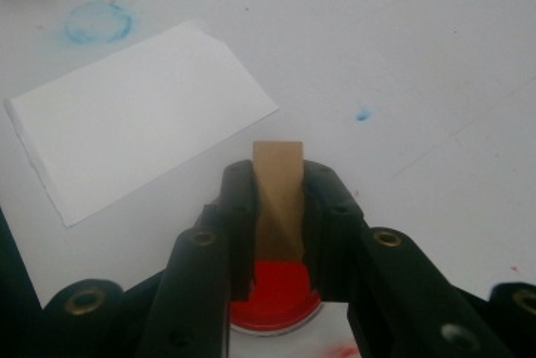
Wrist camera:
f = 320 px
<question>Could you work out the distance between the paper at x=124, y=118 and the wooden block at x=277, y=193?</question>
<answer>About 0.152 m</answer>
<question>For the wooden block and the paper, which is farther from the camera?</question>
<answer>The paper</answer>
<question>Could you tell me how long the paper is in the real world?</question>
<answer>About 0.150 m</answer>
